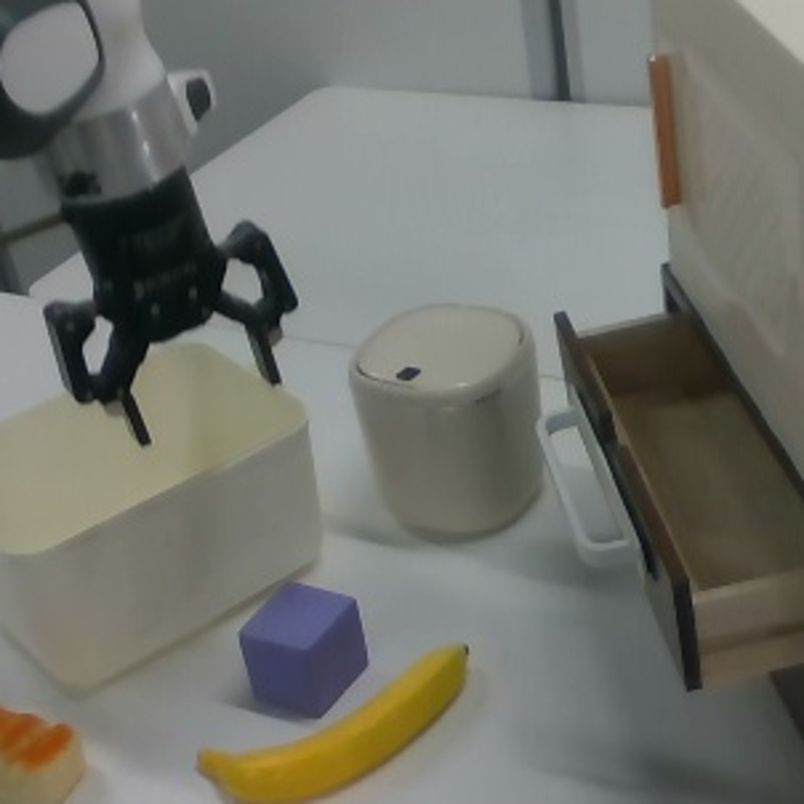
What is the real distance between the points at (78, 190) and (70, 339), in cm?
9.7
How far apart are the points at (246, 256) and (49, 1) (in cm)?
23.1
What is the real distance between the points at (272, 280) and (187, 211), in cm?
8.4
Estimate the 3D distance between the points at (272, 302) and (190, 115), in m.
0.129
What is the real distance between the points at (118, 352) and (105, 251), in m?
0.075
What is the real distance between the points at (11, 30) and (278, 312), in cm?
28.4
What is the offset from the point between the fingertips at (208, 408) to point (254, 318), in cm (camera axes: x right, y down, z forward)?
3.3, -5.6, -2.3
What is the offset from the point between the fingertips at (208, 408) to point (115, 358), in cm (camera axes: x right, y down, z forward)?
-5.0, -3.0, -3.8
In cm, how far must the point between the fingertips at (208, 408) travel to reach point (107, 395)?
7.1
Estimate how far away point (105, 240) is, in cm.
93.0
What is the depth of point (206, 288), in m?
0.980
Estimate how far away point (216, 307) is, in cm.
99.2
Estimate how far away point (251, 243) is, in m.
0.992
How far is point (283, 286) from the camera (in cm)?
101.5
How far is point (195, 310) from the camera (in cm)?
99.1
